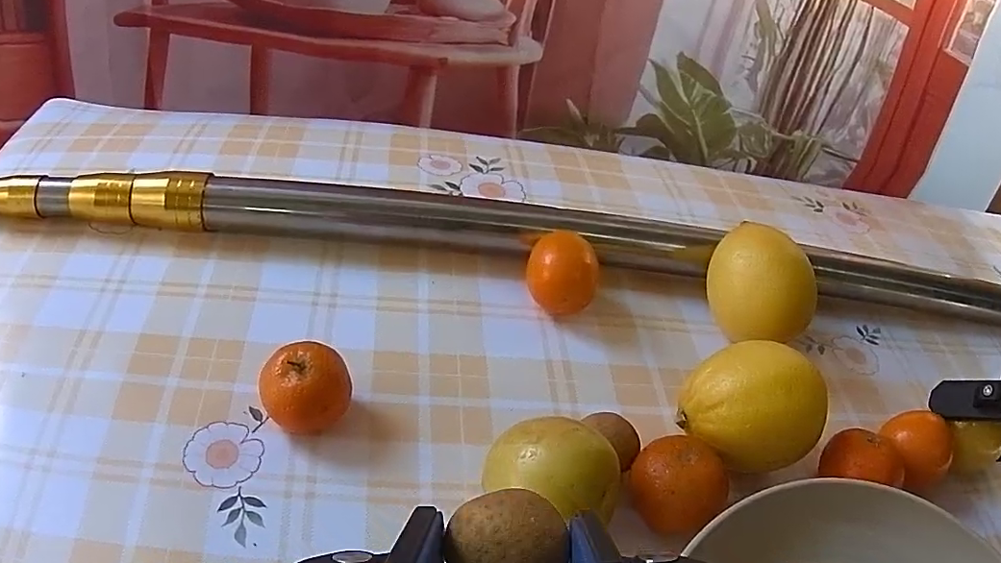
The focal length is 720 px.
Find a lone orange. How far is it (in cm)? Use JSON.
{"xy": [306, 385], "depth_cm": 25.5}
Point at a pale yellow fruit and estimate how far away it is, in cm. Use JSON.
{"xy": [549, 464], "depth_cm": 22.8}
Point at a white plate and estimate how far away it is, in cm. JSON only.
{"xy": [881, 550], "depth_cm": 25.9}
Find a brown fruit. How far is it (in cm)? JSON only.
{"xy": [508, 546], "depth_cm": 13.8}
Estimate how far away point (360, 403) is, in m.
0.285
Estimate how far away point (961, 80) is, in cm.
68.4
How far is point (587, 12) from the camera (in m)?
0.682
